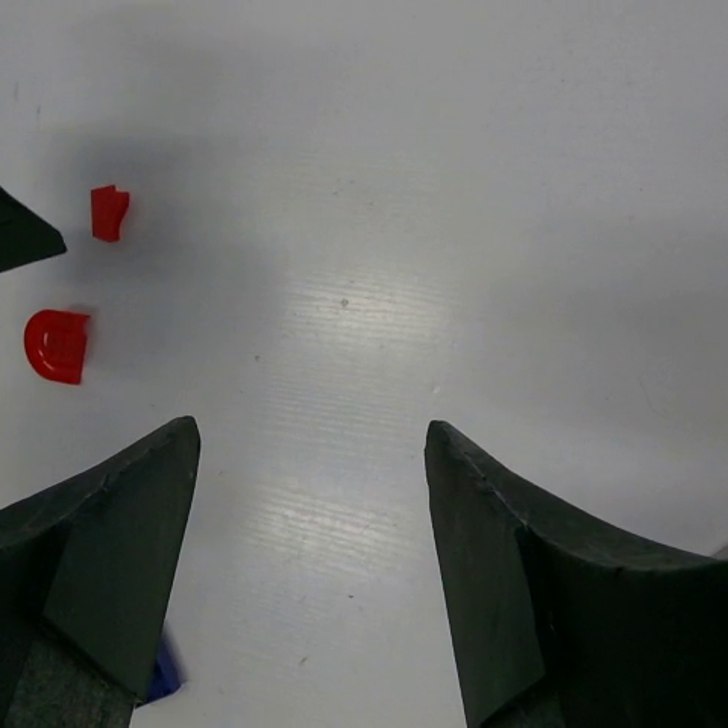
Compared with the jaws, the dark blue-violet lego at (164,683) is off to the left.
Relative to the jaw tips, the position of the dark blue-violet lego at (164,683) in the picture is lower.
